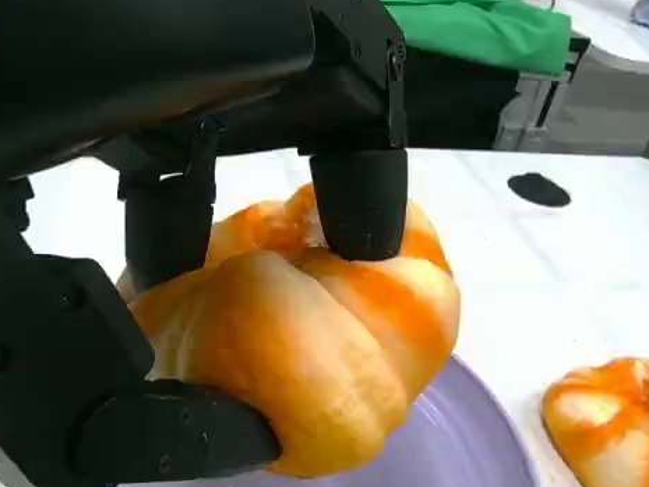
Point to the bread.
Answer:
(304,356)

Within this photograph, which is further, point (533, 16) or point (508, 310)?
point (533, 16)

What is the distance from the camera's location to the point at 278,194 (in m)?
0.44

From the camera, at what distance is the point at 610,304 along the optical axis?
382 mm

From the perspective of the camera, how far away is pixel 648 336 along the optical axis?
0.36 m

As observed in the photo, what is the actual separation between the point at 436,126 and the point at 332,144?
621mm

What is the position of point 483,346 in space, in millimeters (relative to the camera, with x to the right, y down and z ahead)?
(95, 62, 330)

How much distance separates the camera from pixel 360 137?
131mm

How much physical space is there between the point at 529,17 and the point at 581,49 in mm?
86

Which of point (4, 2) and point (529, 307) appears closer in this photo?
point (4, 2)

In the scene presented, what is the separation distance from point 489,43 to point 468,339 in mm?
472

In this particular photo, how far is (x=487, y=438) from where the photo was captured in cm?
25.5

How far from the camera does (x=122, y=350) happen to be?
0.295ft

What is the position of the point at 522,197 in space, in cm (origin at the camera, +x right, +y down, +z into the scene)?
(18.0, -4.2, 49.7)

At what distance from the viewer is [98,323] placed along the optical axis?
3.40 inches

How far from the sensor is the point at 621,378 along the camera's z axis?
288mm

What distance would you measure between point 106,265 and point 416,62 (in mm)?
485
